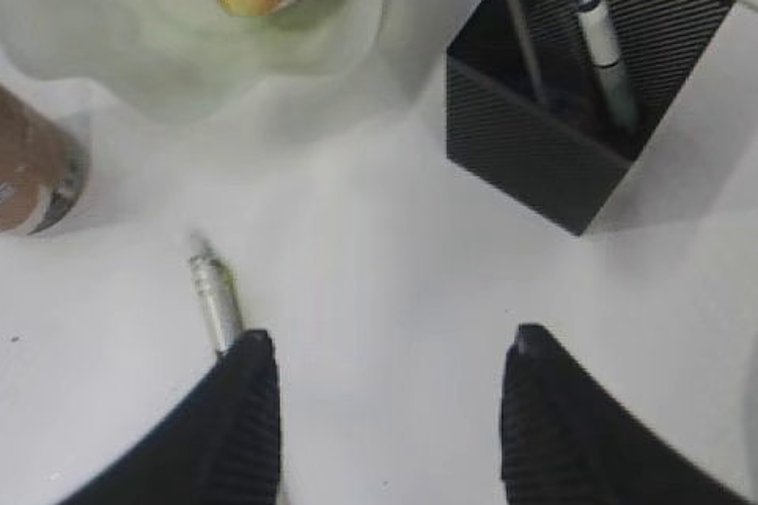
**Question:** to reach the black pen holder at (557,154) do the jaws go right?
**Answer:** yes

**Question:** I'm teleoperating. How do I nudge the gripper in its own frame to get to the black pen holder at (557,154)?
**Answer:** 2.5 inches to the right, 1.1 inches down and 5.9 inches forward

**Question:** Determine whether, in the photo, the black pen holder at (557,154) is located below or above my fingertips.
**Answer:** above

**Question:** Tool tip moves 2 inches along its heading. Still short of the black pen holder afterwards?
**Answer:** yes

